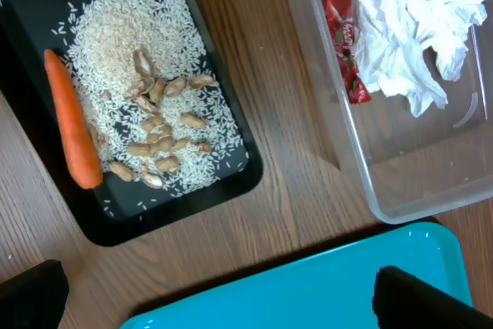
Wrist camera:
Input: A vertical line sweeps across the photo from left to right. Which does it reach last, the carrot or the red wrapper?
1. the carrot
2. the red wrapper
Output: 2.
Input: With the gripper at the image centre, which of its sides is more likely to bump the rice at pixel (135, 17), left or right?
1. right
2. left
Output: 2.
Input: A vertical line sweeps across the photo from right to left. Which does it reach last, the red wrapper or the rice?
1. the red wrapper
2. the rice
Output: 2.
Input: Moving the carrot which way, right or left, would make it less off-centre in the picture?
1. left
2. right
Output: 2.
